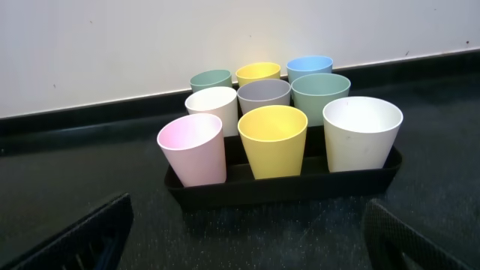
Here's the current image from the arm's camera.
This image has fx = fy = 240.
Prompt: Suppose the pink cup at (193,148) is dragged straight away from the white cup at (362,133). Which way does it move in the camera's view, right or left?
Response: left

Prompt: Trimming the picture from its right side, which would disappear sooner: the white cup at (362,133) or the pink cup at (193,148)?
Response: the white cup

